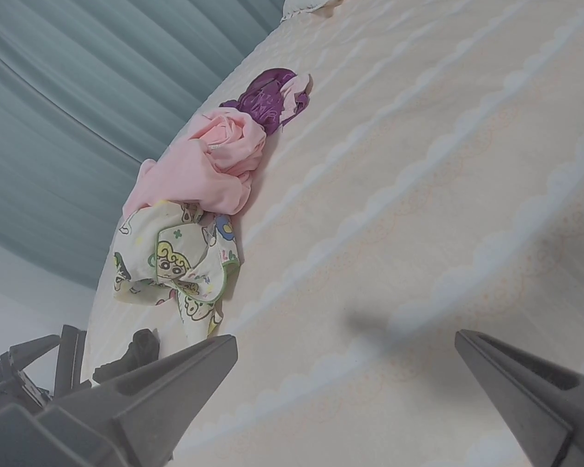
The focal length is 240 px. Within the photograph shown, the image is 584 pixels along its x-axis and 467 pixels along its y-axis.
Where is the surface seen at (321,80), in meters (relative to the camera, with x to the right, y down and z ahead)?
(0.035, -0.218, 0.300)

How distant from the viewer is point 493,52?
12.5 cm

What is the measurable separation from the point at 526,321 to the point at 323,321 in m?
0.114

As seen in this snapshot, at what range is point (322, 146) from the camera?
0.229 meters

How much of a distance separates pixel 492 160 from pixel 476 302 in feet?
0.279

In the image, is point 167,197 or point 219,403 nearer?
point 219,403

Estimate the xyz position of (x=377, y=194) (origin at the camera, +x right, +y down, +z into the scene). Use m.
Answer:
(0.060, -0.027, 0.159)

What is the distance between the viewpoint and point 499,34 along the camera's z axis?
0.124 metres

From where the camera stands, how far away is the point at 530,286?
0.075 meters

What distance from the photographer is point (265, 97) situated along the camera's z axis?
0.343 meters

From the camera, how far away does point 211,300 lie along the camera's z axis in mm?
222

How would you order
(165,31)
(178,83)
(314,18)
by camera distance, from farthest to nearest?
1. (178,83)
2. (165,31)
3. (314,18)

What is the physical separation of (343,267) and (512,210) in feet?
0.353

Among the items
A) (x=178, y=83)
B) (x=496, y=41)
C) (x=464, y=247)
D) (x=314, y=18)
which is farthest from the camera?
(x=178, y=83)

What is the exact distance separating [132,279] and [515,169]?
0.335 metres

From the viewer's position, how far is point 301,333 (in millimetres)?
157

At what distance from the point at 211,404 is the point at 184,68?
64.49 inches

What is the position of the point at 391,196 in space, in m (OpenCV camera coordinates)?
(0.067, -0.025, 0.150)

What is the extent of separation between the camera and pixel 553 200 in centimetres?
7.5

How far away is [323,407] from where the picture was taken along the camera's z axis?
0.123 metres

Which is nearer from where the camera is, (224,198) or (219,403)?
(219,403)

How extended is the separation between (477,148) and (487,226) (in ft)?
0.183

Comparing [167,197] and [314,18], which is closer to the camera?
[167,197]
